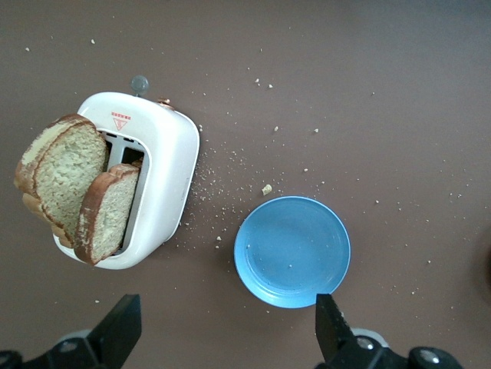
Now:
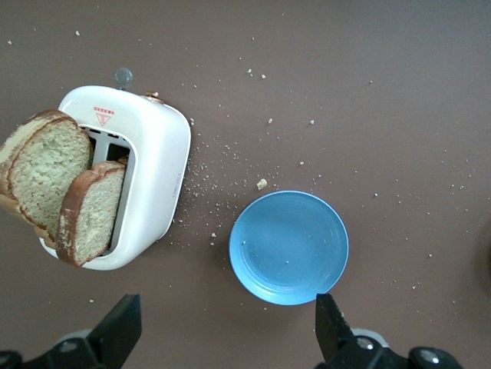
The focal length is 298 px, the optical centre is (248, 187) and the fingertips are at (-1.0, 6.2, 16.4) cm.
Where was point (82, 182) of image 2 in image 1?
[101, 183]
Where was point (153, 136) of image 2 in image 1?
[167, 141]
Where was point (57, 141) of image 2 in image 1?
[78, 144]
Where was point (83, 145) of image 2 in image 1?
[99, 148]
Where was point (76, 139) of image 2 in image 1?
[94, 142]
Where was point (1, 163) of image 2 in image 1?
[28, 163]
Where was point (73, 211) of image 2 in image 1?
[92, 210]
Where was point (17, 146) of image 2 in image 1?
[43, 148]
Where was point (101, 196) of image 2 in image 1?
[117, 197]
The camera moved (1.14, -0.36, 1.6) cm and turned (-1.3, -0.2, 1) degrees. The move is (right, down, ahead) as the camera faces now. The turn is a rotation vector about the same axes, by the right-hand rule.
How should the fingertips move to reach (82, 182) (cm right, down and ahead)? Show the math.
In image 1: (101, 183)
Lens distortion: small
With the camera's turn undone = (101, 183) rotated by (1.3, 0.2, -1) degrees = (102, 179)
Parallax in x = 102 - 82 = 20 px
Pixels from centre = 102 - 248 = -146 px
Depth = (focal length * move right - pixels from centre * move ahead) / parallax = (298 * 1.14 - (-146) * 1.6) / 20 = (339.72 - (-233.6)) / 20 = 573.32 / 20 = 28.7 cm
Right of the camera = (x - centre x) * depth / focal length = (82 - 248) * 28.7 / 298 = -16.0 cm
Down from the camera = (y - centre y) * depth / focal length = (182 - 187) * 28.7 / 298 = -0.5 cm
Offset = (right, down, depth) - fingertips = (-16.0, -0.5, 28.7) - (-1.0, 6.2, 16.4) = (-15.0, -6.7, 12.3) cm
Would closing now pinch that exact spot? no
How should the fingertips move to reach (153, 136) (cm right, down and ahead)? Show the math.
In image 1: (167, 141)
Lens distortion: small
With the camera's turn undone = (167, 141) rotated by (1.3, 0.2, -1) degrees = (167, 136)
Parallax in x = 167 - 153 = 14 px
Pixels from centre = 167 - 248 = -81 px
Depth = (focal length * move right - pixels from centre * move ahead) / parallax = (298 * 1.14 - (-81) * 1.6) / 14 = (339.72 - (-129.6)) / 14 = 469.32 / 14 = 33.5 cm
Right of the camera = (x - centre x) * depth / focal length = (153 - 248) * 33.5 / 298 = -10.7 cm
Down from the camera = (y - centre y) * depth / focal length = (136 - 187) * 33.5 / 298 = -5.7 cm
Offset = (right, down, depth) - fingertips = (-10.7, -5.7, 33.5) - (-1.0, 6.2, 16.4) = (-9.7, -11.9, 17.1) cm
Would closing now pinch that exact spot? no
